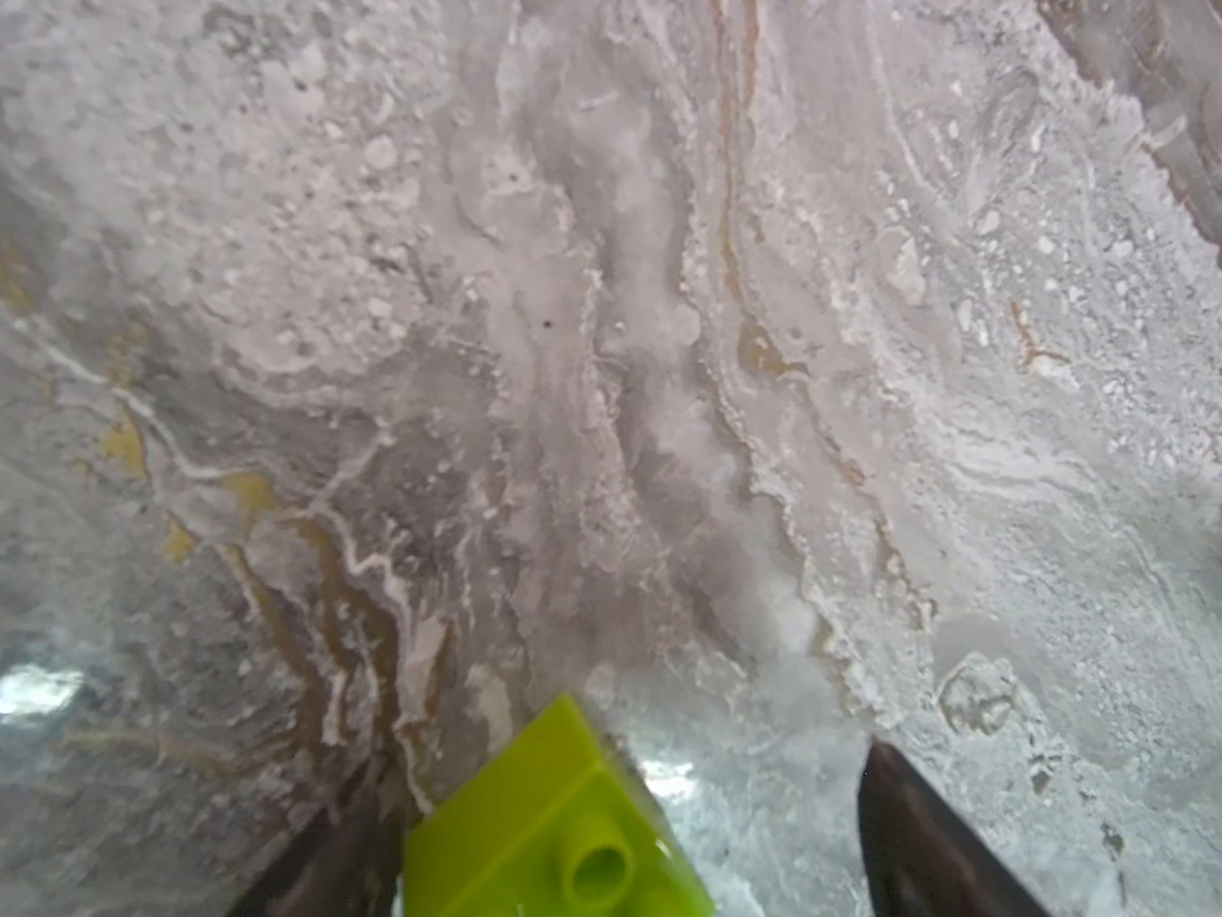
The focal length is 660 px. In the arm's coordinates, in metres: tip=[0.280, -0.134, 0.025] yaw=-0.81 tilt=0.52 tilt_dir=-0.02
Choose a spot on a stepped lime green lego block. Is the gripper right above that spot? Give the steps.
Stepped lime green lego block: at (559, 908)
Spot straight below the gripper: (636, 778)
Gap right in the image ≈ -0.012 m
Gap up in the image ≈ -0.010 m
Image right, in the arm's axes = (cos(yaw), sin(yaw)) = (cos(-0.81), sin(-0.81)) = (0.689, -0.724)
Image up, in the arm's axes = (-sin(yaw), cos(yaw)) = (0.724, 0.689)
Move = gap right * image right + gap up * image up = -0.012 * (0.689, -0.724) + (-0.010) * (0.724, 0.689) = (-0.016, 0.002) m
New position = tip + move = (0.280, -0.134) + (-0.016, 0.002) = (0.264, -0.132) m
Distance to move = sqrt((-0.016)^2 + 0.002^2) = 0.016 m
Lined up (within 0.02 m)? 0.016 < 0.02, so yes
